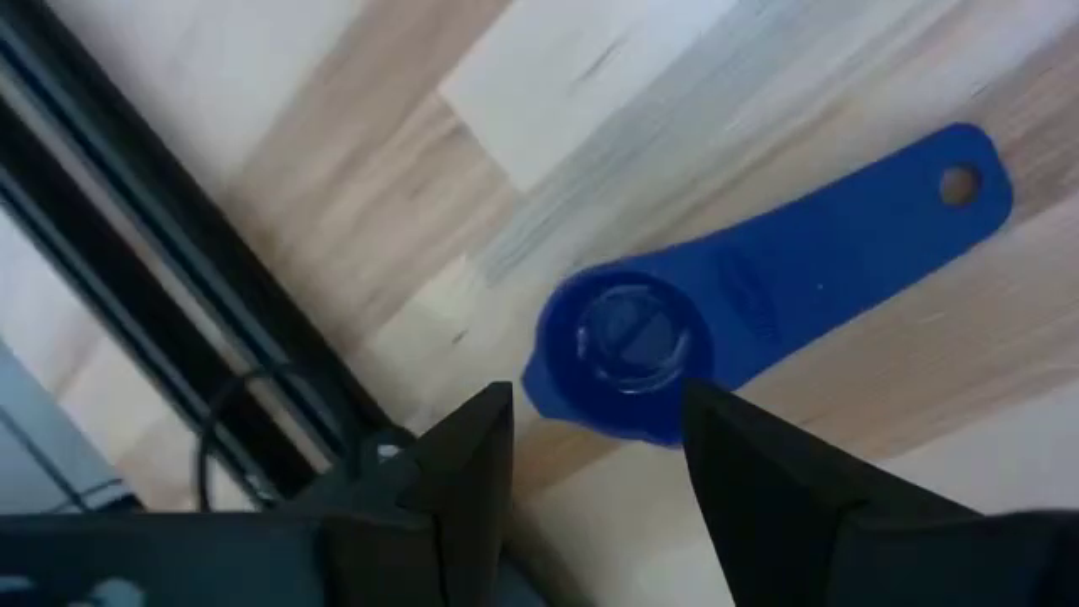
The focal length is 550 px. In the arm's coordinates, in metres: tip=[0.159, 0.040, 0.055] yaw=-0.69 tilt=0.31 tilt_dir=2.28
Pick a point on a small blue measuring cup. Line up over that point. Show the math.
Small blue measuring cup: at (628, 344)
Going straight down, the gripper lands at: (640, 315)
Error right in the picture ≈ -0.003 m
Error up in the picture ≈ -0.010 m
Picture right, in the arm's axes = (cos(yaw), sin(yaw)) = (cos(-0.69), sin(-0.69)) = (0.771, -0.637)
Picture up, in the arm's axes = (-sin(yaw), cos(yaw)) = (0.637, 0.771)
Move = error right × picture right + error up × picture up = -0.003 × (0.771, -0.637) + (-0.010) × (0.637, 0.771) = (-0.009, -0.006) m
Target = tip + move = (0.159, 0.040) + (-0.009, -0.006) = (0.150, 0.034) m
Distance to move = √((-0.009)² + (-0.006)²) = 0.011 m
Lined up before the move (within 0.02 m)? 0.011 < 0.02, so yes
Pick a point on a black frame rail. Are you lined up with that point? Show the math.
Black frame rail: at (181, 231)
Going straight down, the gripper lands at: (640, 315)
Error right in the picture ≈ -0.174 m
Error up in the picture ≈ 0.020 m
Picture right, in the arm's axes = (cos(yaw), sin(yaw)) = (cos(-0.69), sin(-0.69)) = (0.771, -0.637)
Picture up, in the arm's axes = (-sin(yaw), cos(yaw)) = (0.637, 0.771)
Move = error right × picture right + error up × picture up = -0.174 × (0.771, -0.637) + 0.020 × (0.637, 0.771) = (-0.121, 0.126) m
Target = tip + move = (0.159, 0.040) + (-0.121, 0.126) = (0.038, 0.166) m
Distance to move = √((-0.121)² + 0.126²) = 0.175 m
Lined up (within 0.02 m)? 0.175 ≥ 0.02, so no
